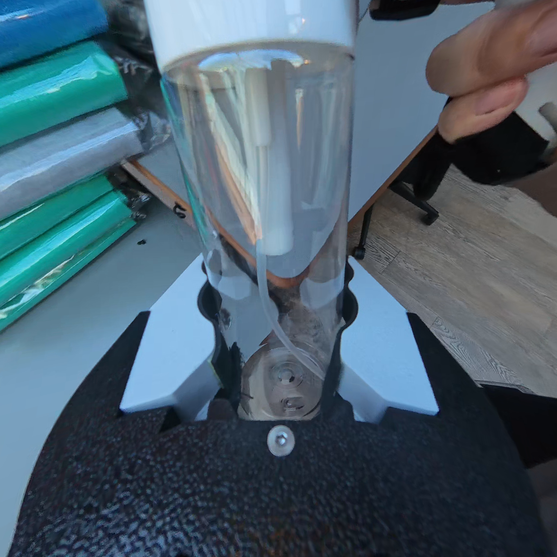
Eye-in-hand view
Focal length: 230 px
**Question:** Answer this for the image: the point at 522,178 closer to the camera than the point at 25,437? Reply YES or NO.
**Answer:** YES

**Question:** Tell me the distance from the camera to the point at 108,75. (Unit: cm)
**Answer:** 22.6

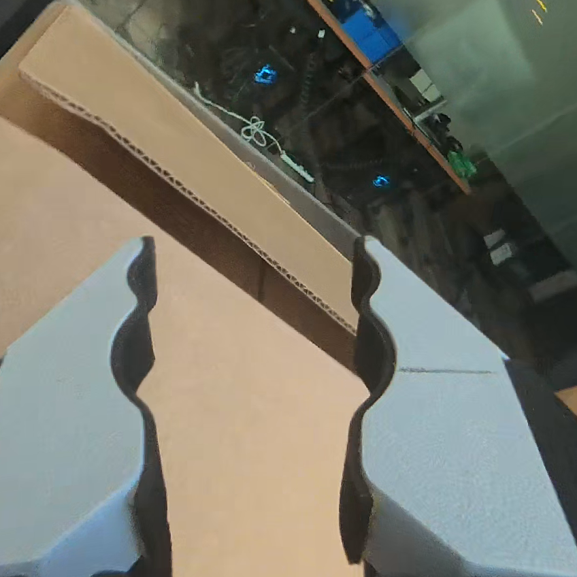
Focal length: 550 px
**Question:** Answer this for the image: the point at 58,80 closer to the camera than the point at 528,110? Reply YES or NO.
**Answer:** YES

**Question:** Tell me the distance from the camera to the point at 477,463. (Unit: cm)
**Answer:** 7.6

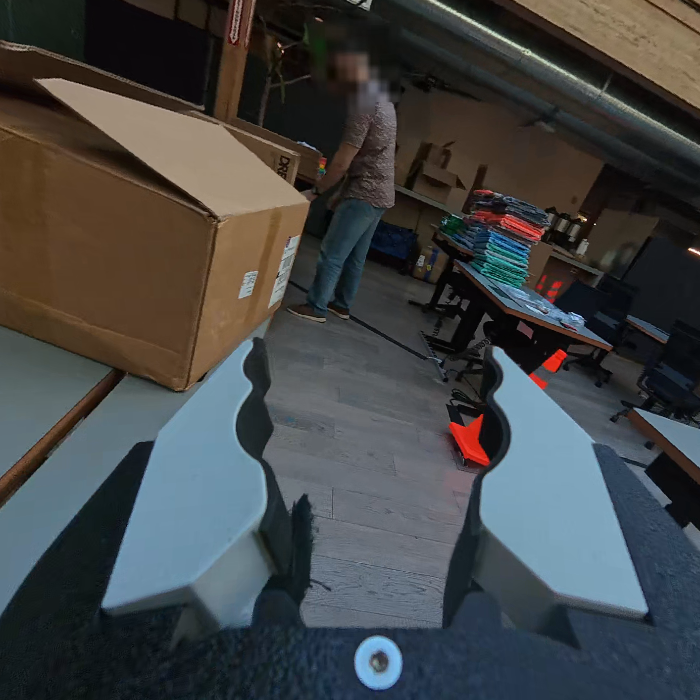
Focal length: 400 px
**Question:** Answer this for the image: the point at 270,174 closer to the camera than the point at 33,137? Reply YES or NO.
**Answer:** NO

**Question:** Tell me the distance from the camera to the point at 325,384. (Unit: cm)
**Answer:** 232.6

